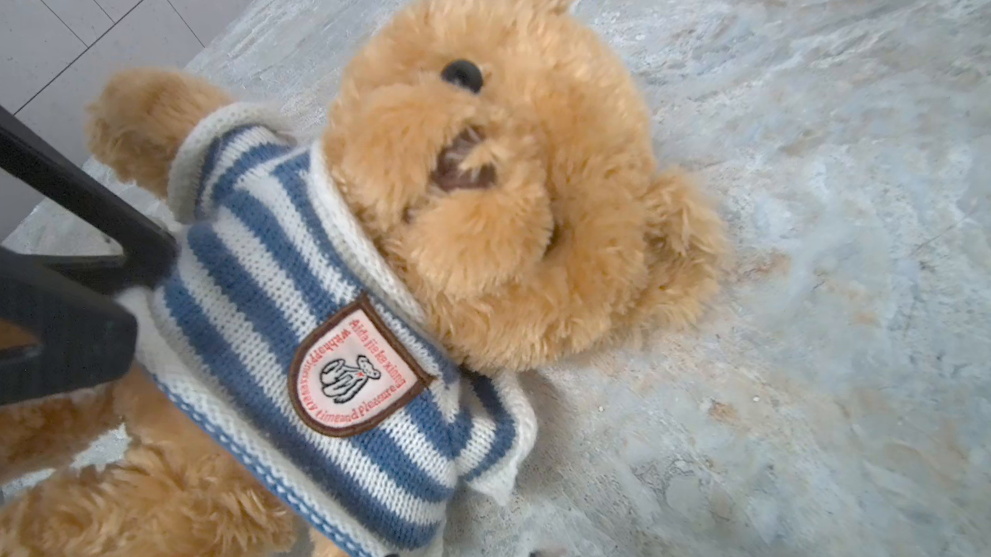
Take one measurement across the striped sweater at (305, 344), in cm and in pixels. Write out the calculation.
True size ~ 14.1 cm
Edges: (169, 184), (445, 508)
Apparent size = sqrt((445 - 169)**2 + (508 - 184)**2) = 426 px
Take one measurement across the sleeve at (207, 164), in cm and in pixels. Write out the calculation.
True size ~ 4.7 cm
Edges: (167, 196), (275, 111)
Apparent size = sqrt((275 - 167)**2 + (196 - 111)**2) = 137 px
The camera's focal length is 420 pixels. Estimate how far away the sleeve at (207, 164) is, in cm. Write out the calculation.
Distance = focal length * true size / apparent size = 420 * 4.7 / 137 = 14.4 cm
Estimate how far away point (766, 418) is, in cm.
14.7
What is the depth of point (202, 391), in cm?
11.1
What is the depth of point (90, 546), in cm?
10.5
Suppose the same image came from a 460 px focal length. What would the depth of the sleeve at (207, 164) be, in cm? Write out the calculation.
Distance = focal length * true size / apparent size = 460 * 4.7 / 137 = 15.8 cm
